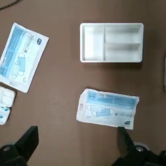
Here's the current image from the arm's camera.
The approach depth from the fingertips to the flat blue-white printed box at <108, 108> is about 0.388 meters.
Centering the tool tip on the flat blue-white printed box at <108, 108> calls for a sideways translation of 0.095 meters right.
